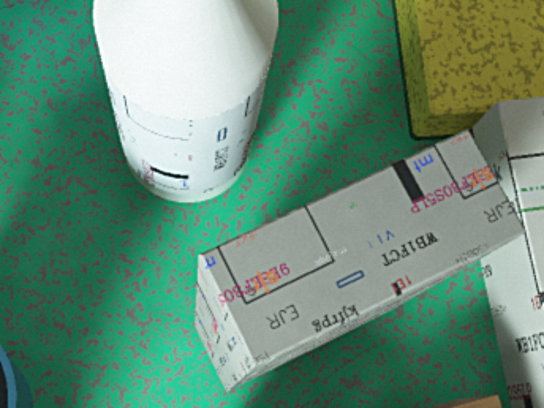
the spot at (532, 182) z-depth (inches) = 14.9
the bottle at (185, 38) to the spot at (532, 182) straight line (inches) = 7.3
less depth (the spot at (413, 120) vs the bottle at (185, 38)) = bottle at (185, 38)
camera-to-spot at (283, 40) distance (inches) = 17.8
